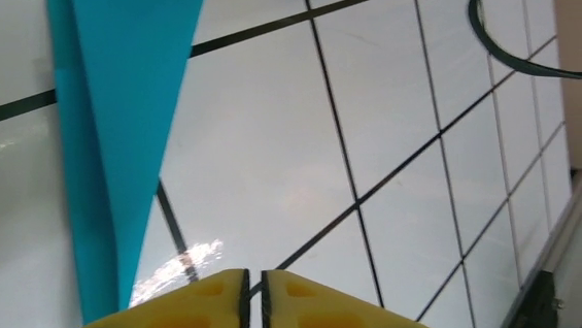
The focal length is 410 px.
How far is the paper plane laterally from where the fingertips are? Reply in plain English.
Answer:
Relative to the jaws, the side-to-side position of the paper plane is 0.044 meters to the left.
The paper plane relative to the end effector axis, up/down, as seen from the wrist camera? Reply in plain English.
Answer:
For the arm to point straight at the paper plane, its up/down shift in the gripper's own frame is 0.026 meters up.
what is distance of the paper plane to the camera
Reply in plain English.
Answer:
The depth of the paper plane is 0.131 meters.
